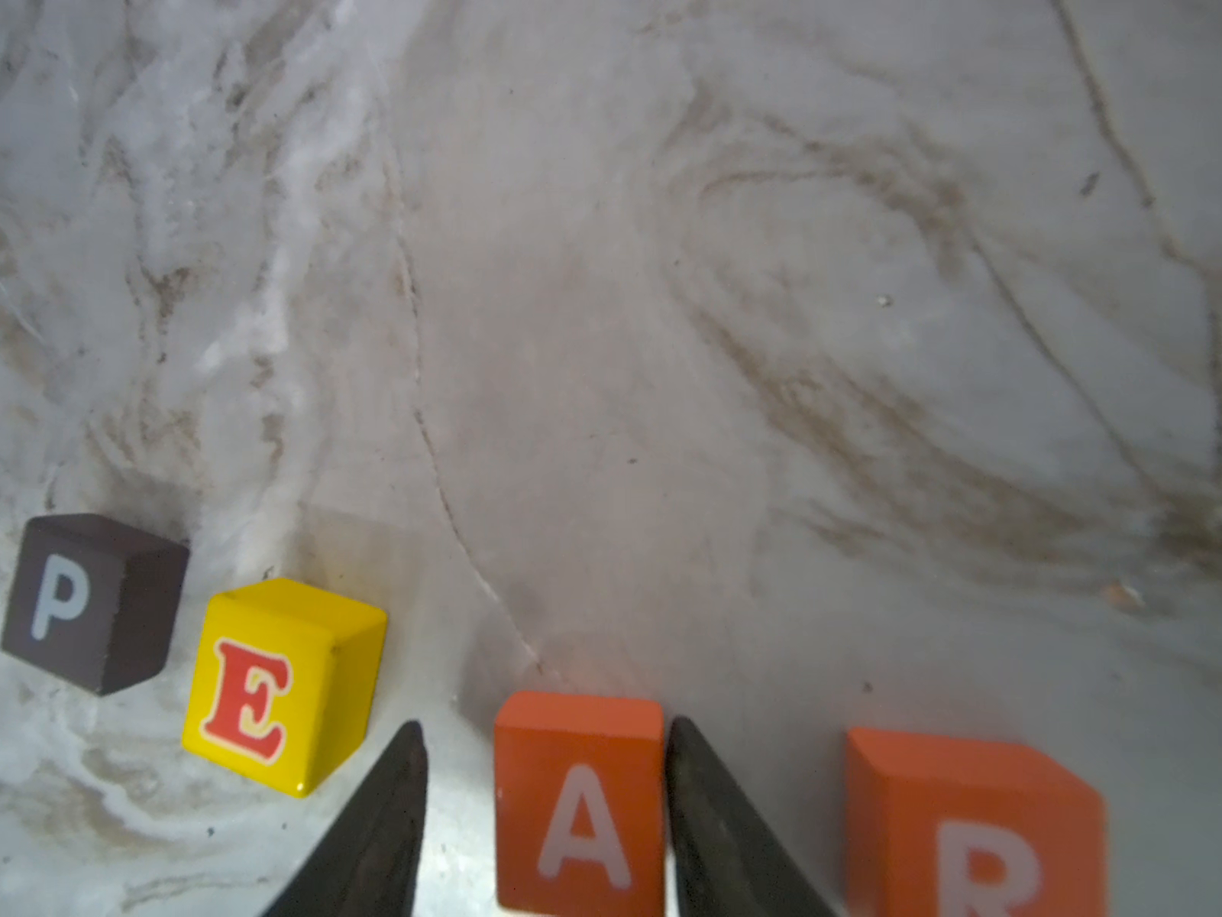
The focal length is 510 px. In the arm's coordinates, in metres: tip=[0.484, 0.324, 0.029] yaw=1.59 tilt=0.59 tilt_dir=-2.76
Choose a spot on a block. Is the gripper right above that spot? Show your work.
Block: at (580, 802)
Spot straight below the gripper: (550, 747)
Offset right in the picture ≈ 0.007 m
Offset up in the picture ≈ -0.004 m
Picture right, in the arm's axes = (cos(yaw), sin(yaw)) = (cos(1.59), sin(1.59)) = (-0.019, 1.000)
Picture up, in the arm's axes = (-sin(yaw), cos(yaw)) = (-1.000, -0.019)
Move = offset right * picture right + offset up * picture up = 0.007 * (-0.019, 1.000) + (-0.004) * (-1.000, -0.019) = (0.004, 0.007) m
New position = tip + move = (0.484, 0.324) + (0.004, 0.007) = (0.488, 0.331) m
Distance to move = sqrt(0.004^2 + 0.007^2) = 0.008 m
Lined up (within 0.02 m)? 0.008 < 0.02, so yes
